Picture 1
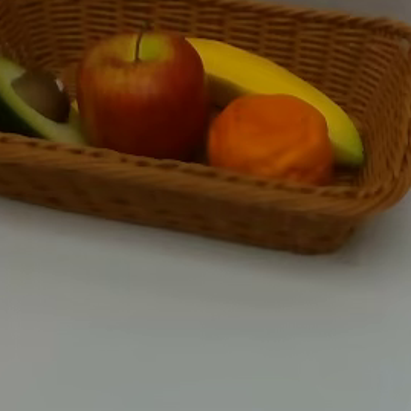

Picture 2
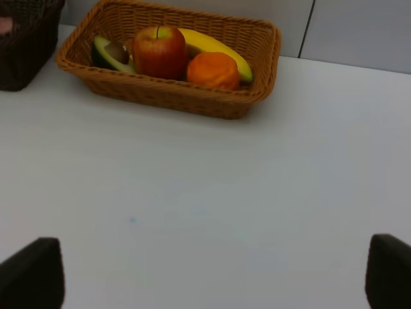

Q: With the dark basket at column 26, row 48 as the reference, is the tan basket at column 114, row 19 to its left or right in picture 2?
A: right
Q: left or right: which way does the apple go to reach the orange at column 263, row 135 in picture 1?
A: right
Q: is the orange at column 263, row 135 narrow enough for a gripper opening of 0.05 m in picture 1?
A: no
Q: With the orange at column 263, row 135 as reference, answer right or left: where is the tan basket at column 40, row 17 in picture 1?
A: left
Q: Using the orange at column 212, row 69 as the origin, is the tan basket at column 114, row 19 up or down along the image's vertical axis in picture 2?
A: up
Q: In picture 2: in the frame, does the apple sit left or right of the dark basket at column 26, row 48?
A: right
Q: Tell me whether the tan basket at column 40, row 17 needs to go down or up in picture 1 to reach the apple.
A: down
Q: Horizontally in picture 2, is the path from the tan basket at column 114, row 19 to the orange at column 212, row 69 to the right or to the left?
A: right
